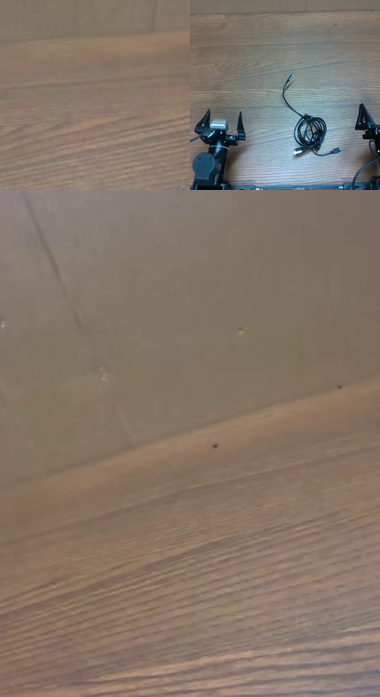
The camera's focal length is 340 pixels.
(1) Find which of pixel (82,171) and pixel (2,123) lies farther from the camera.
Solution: pixel (2,123)
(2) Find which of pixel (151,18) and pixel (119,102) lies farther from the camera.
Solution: pixel (151,18)
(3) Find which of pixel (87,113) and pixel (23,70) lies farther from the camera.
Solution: pixel (23,70)
